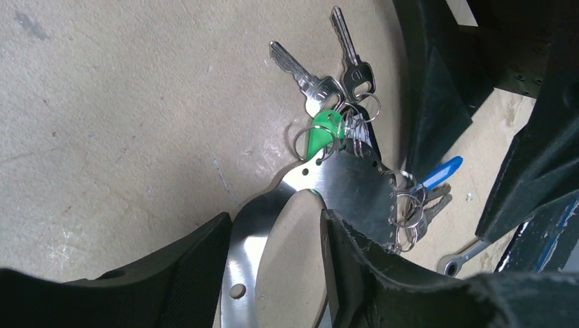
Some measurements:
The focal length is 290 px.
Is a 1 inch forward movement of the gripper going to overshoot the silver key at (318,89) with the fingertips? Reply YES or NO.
NO.
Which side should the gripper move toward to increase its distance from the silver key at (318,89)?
left
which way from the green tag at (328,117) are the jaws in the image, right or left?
left
